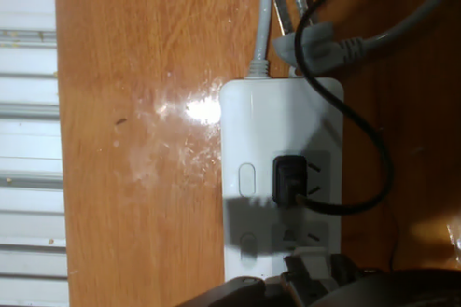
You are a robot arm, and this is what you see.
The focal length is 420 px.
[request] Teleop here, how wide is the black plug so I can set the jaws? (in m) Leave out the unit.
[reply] 0.018
